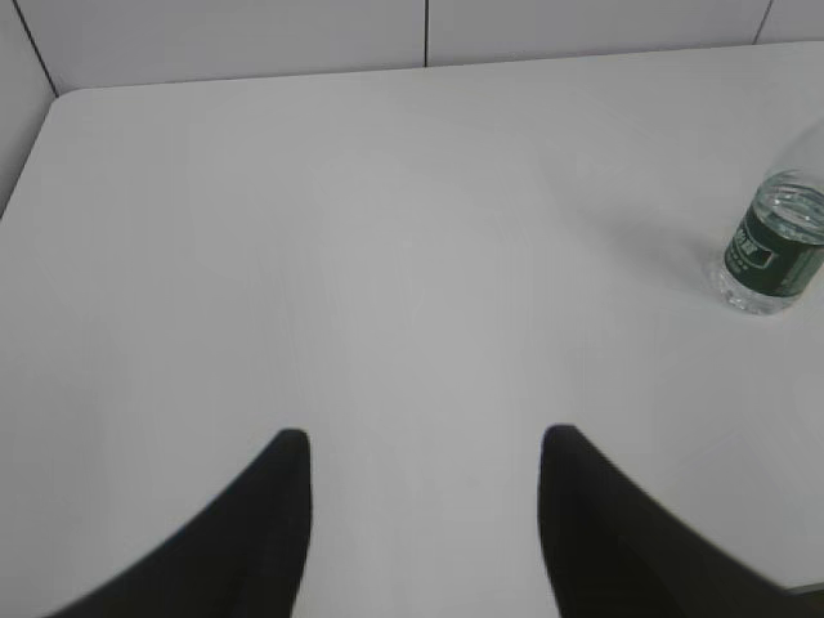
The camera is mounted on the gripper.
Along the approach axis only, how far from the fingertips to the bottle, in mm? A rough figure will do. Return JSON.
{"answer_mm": 300}
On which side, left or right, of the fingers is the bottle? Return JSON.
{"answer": "right"}
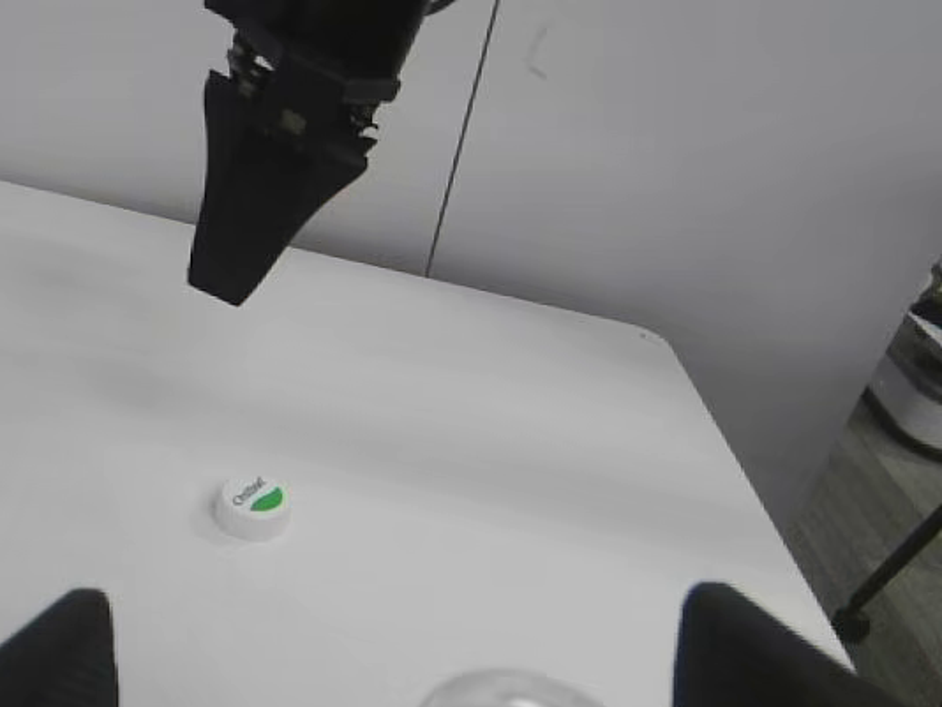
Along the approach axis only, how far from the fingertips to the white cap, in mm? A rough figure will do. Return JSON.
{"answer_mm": 234}
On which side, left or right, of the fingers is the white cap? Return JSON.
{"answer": "left"}
